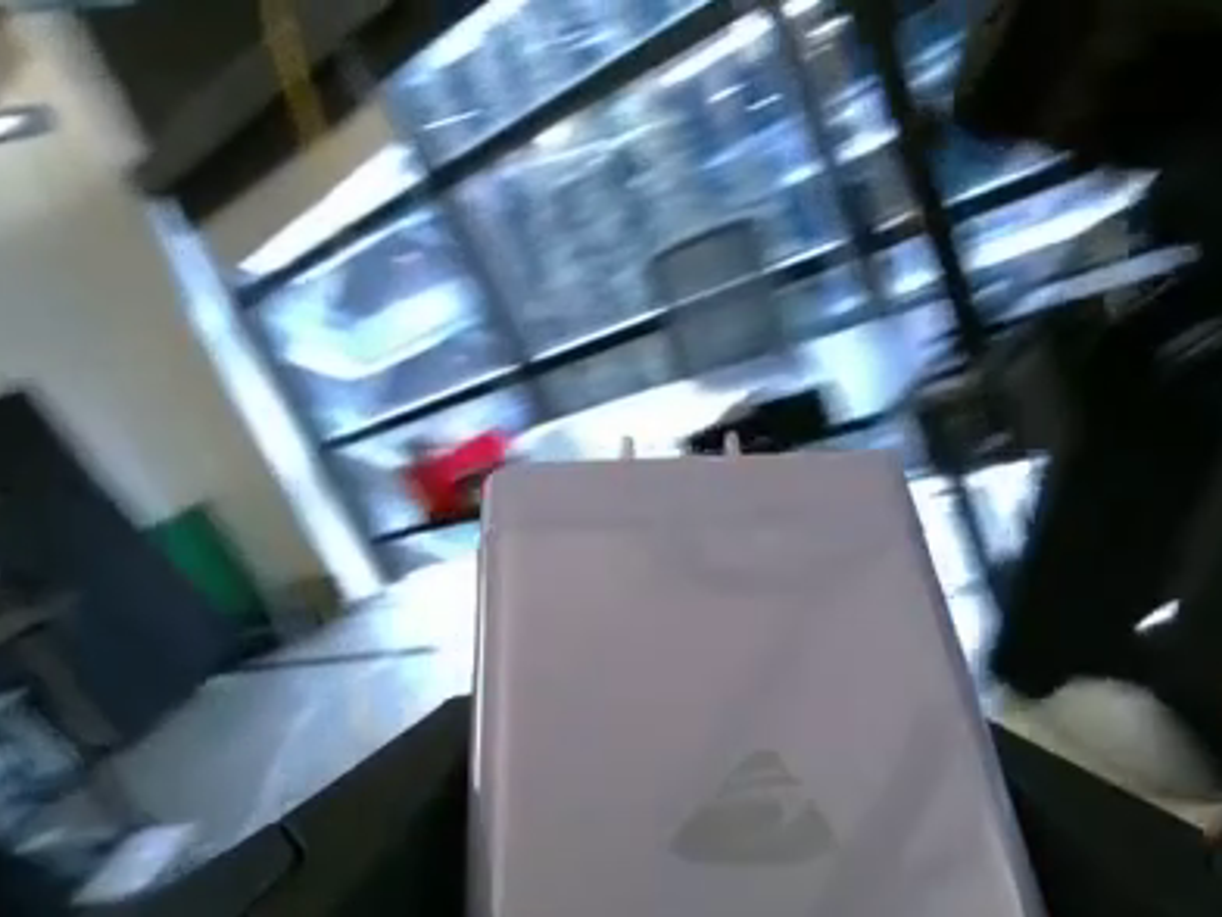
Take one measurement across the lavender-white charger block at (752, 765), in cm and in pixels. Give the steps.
Real span ≈ 4.3 cm
Opposite edges: (471, 781), (994, 752)
Apparent span = sqrt((994 - 471)^2 + (781 - 752)^2) = 524 px
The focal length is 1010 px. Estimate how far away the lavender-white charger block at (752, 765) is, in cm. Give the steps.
Depth = focal length * real span / apparent span = 1010 * 4.3 / 524 = 8.3 cm
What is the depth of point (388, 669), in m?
4.13
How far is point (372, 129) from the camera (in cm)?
391.4
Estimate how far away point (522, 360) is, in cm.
414.9
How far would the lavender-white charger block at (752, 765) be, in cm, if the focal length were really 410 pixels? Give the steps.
Depth = focal length * real span / apparent span = 410 * 4.3 / 524 = 3.4 cm
